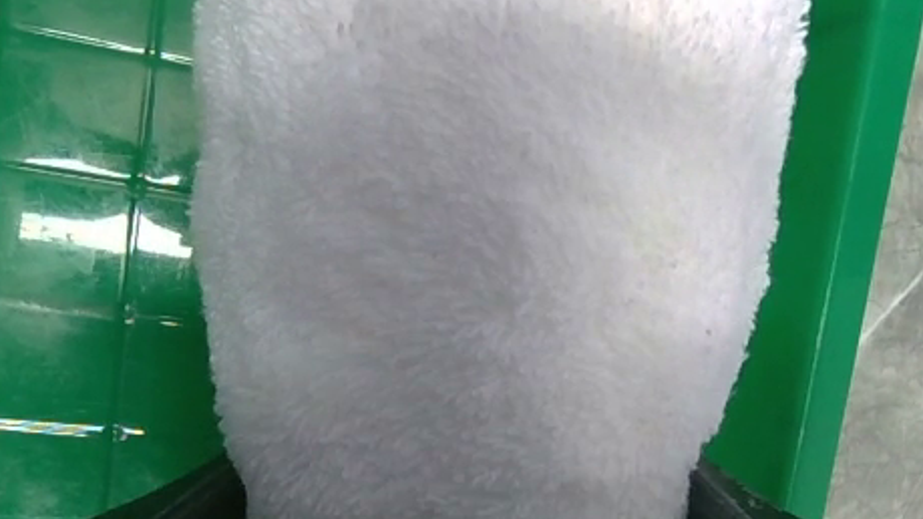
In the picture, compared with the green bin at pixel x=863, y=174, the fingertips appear lower.
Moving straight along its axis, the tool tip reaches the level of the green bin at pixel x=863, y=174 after 3.6 cm.
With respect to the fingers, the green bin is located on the right.
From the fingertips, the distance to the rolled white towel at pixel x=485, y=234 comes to 6.4 cm.
